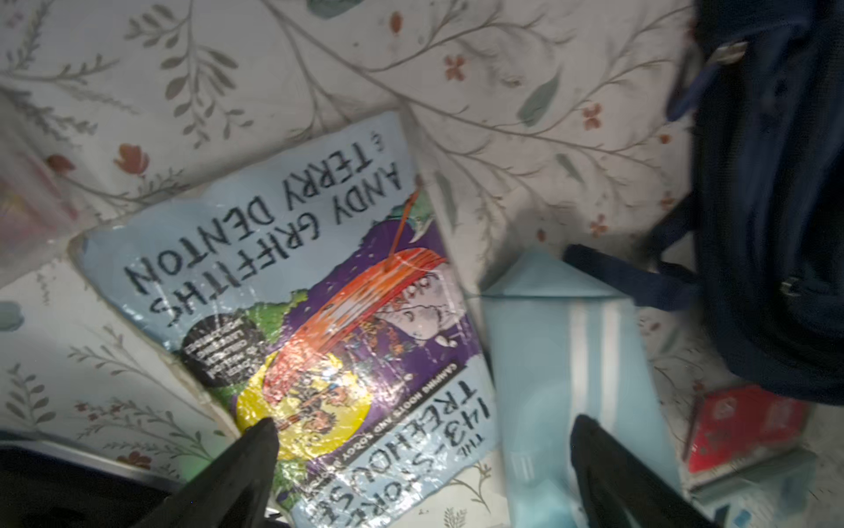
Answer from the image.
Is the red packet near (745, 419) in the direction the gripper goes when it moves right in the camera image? Yes
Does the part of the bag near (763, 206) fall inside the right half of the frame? Yes
